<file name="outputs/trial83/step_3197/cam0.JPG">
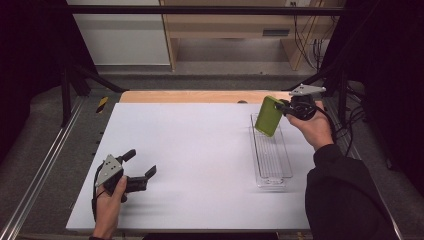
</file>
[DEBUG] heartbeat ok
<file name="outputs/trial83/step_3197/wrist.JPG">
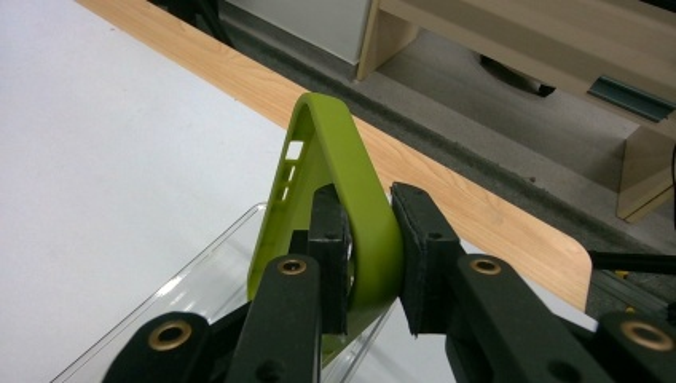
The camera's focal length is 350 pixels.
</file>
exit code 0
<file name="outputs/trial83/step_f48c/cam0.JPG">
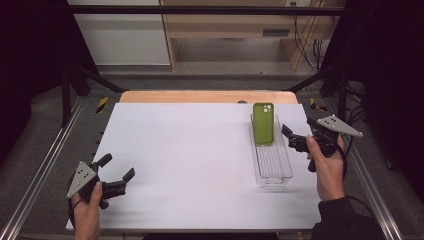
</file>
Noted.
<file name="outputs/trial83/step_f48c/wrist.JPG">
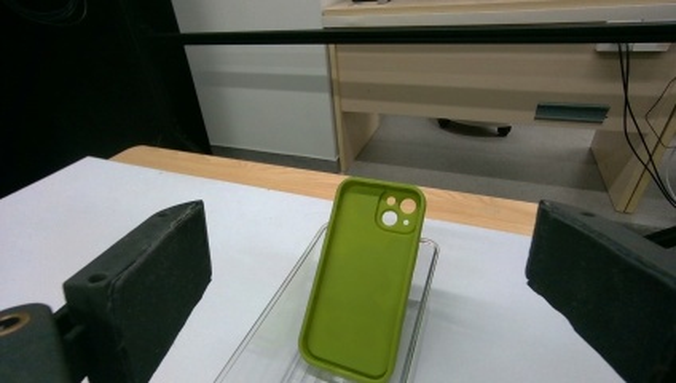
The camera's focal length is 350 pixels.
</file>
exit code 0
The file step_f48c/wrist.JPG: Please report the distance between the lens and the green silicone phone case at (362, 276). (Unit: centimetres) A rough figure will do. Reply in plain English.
The range from the camera to the green silicone phone case at (362, 276) is 28 cm.

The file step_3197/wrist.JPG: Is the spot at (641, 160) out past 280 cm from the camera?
nope

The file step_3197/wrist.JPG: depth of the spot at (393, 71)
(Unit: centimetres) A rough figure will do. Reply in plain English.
Looking through the camera, the spot at (393, 71) is about 166 cm away.

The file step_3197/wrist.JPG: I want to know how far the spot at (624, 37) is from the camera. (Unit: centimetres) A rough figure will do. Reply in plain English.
The range from the camera to the spot at (624, 37) is 95 cm.

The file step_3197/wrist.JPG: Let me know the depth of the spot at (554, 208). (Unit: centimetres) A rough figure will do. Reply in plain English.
The camera is separated from the spot at (554, 208) by 124 cm.

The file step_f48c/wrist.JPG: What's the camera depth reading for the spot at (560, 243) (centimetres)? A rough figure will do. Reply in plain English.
The estimated depth of the spot at (560, 243) from the camera is 8 cm.

